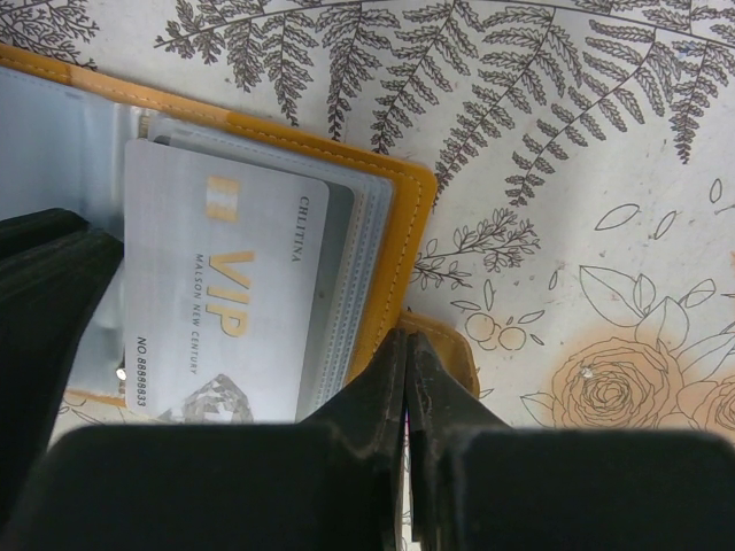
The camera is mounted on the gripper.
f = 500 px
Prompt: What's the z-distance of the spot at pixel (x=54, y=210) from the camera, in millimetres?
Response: approximately 144 mm

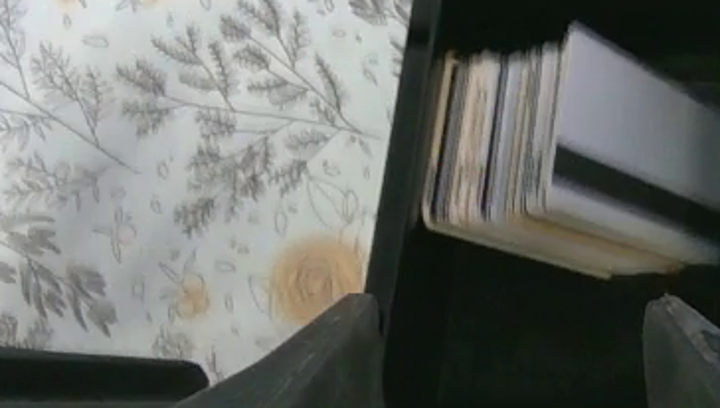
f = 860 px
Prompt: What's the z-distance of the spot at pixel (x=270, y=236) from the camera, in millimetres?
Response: approximately 350 mm

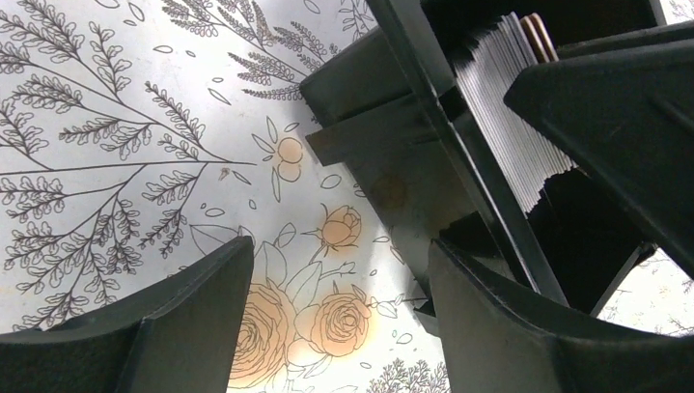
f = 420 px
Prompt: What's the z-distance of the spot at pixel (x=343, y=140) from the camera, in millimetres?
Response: approximately 148 mm

